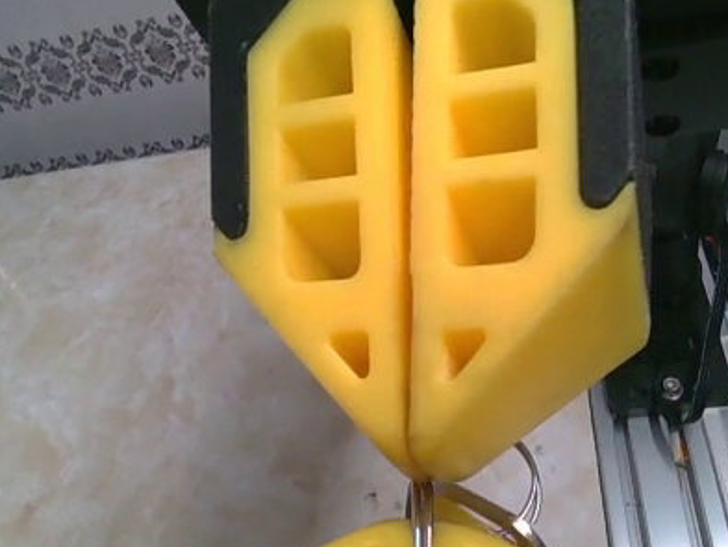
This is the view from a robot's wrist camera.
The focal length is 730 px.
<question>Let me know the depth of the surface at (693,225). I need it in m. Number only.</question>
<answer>0.373</answer>
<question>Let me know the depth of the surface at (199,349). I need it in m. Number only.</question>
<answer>0.540</answer>
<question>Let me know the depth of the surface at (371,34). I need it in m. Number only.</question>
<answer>0.095</answer>
